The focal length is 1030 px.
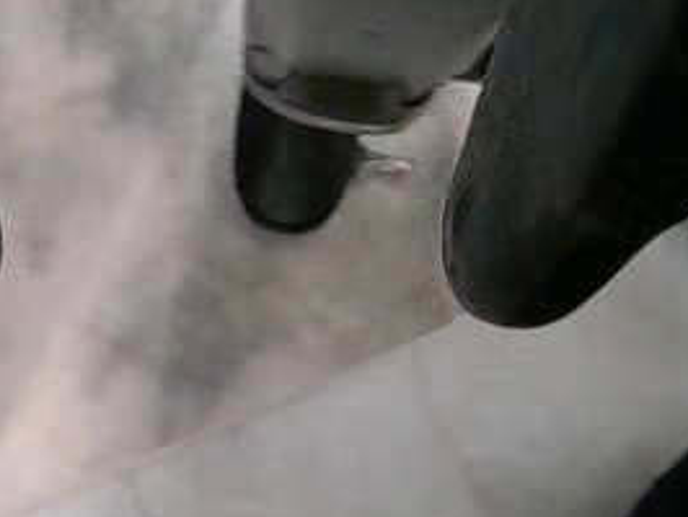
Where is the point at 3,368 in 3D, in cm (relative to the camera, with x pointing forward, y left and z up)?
(58.1, 19.8, -6.3)

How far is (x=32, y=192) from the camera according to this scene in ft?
1.949

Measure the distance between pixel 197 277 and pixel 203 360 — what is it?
0.049 m

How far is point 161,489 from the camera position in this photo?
585 mm

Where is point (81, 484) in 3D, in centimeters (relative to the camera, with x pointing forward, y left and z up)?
(57.9, 15.3, -13.1)

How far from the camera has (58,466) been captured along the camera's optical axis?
1.898 ft

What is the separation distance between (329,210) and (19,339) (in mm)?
197

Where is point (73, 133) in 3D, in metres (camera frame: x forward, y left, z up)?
(0.601, 0.159, 0.074)

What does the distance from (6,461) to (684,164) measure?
0.558 m

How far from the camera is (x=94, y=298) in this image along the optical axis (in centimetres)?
59.2

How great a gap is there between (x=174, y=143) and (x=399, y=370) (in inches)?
7.40

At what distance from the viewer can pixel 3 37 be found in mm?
602

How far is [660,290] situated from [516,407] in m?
0.109

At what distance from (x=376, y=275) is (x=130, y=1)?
0.710 ft

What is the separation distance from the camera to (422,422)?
60.9 centimetres

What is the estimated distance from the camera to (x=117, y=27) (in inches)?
24.11

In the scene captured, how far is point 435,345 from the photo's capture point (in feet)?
2.021

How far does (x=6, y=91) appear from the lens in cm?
59.8
